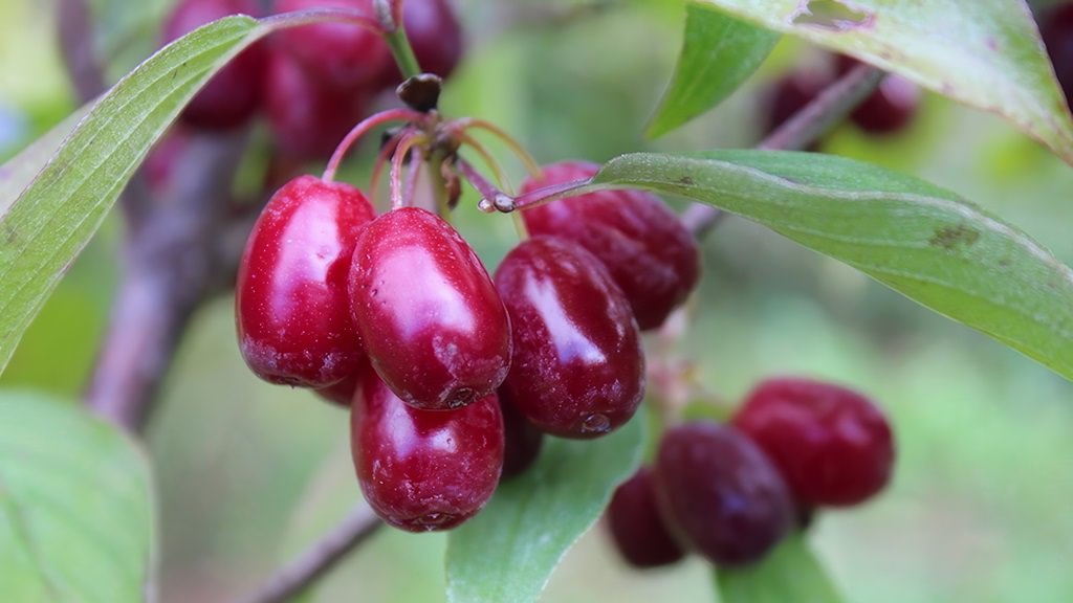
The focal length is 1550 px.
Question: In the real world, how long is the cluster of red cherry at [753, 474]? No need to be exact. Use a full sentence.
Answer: Lengthwise, the cluster of red cherry at [753, 474] comes in at around 3 cm.

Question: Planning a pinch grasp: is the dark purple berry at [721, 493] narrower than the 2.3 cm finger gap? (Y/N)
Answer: Y.

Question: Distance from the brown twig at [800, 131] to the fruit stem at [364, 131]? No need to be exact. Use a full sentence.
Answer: A string stretched from the fruit stem at [364, 131] to the brown twig at [800, 131] would measure 5 cm.

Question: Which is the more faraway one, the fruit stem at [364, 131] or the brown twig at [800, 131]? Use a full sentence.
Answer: Measured from the camera, the farther of the fruit stem at [364, 131] and the brown twig at [800, 131] is the brown twig.

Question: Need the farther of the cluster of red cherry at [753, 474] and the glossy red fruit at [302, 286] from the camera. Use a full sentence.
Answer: Looking at the cluster of red cherry at [753, 474] and the glossy red fruit at [302, 286], the one further back is the cluster of red cherry.

